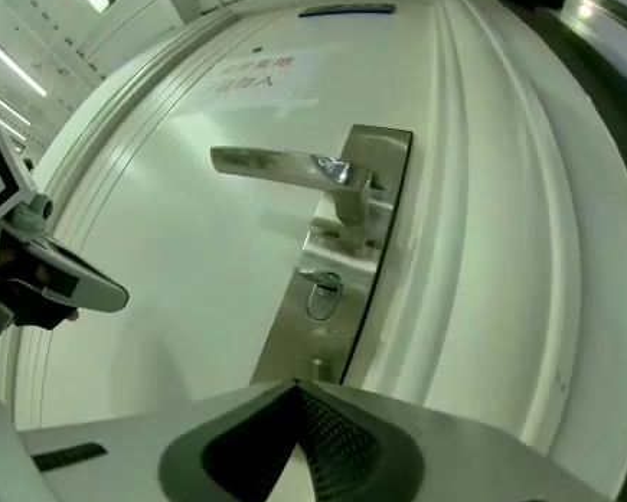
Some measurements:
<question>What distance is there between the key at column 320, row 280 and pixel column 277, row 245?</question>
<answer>5.9 cm</answer>
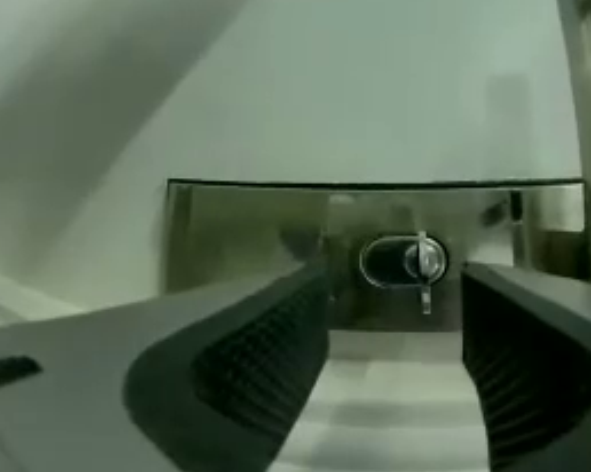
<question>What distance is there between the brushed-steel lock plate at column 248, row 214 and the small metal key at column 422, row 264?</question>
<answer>9.1 cm</answer>
